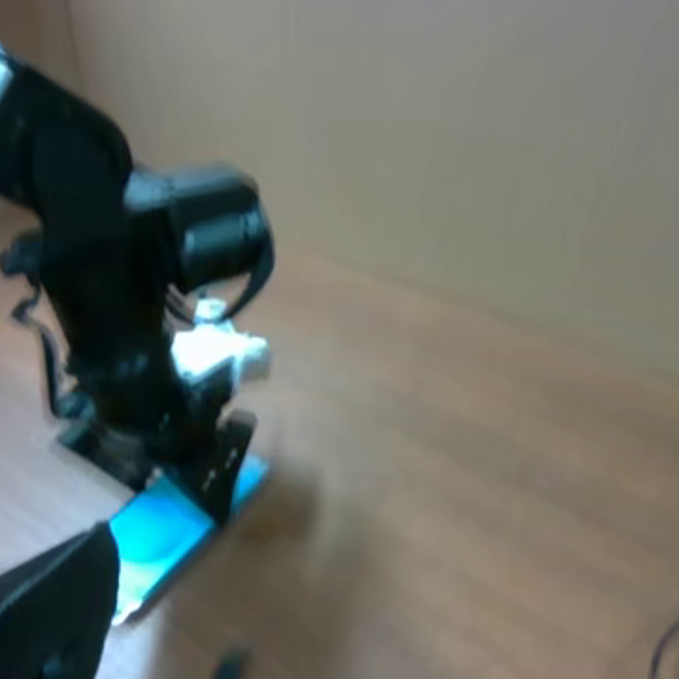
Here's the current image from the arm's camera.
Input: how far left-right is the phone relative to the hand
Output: 17.2 cm to the left
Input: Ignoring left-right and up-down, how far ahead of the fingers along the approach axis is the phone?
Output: 24.9 cm
